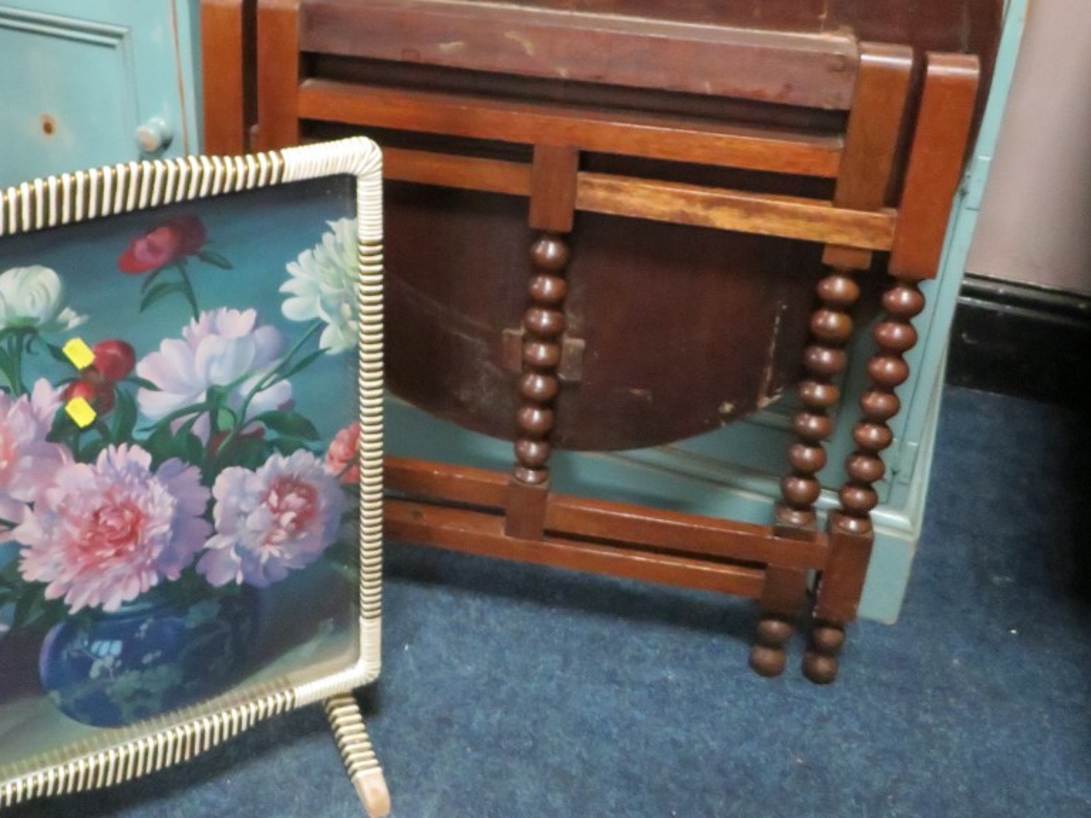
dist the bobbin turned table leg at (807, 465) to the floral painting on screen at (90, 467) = 64 cm.
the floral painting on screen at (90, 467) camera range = 154 cm.
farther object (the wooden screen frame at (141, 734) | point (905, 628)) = Point (905, 628).
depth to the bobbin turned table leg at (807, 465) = 171 cm.
